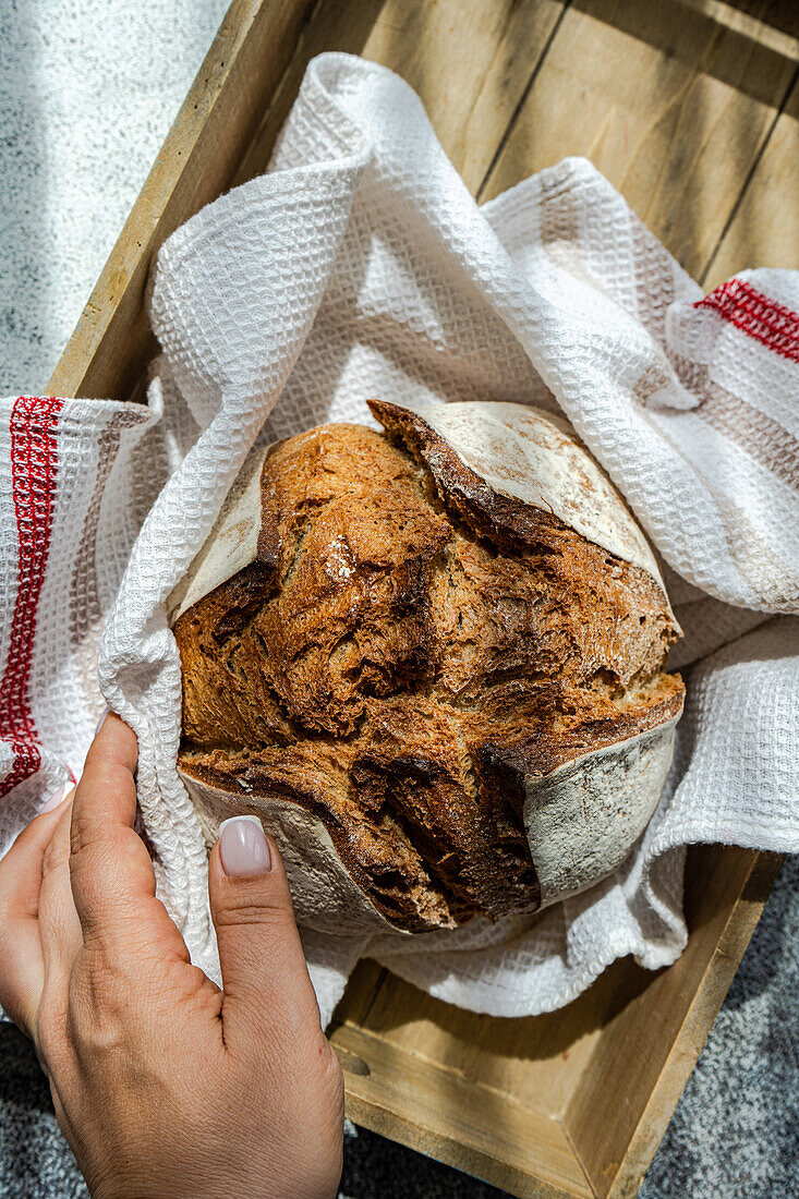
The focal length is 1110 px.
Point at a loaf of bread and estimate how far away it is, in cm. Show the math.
Position in the image: (430, 667)
Endpoints: (390, 404), (465, 919)
Span in pixels = sqrt((465 - 390)^2 + (919 - 404)^2) = 520 px
Actual span ≈ 18.0 cm
Depth = focal length * actual span / span in pixels = 1110 * 18.0 / 520 = 38.4 cm
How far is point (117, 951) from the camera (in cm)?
36.7
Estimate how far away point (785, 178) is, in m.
0.498
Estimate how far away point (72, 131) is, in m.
0.498
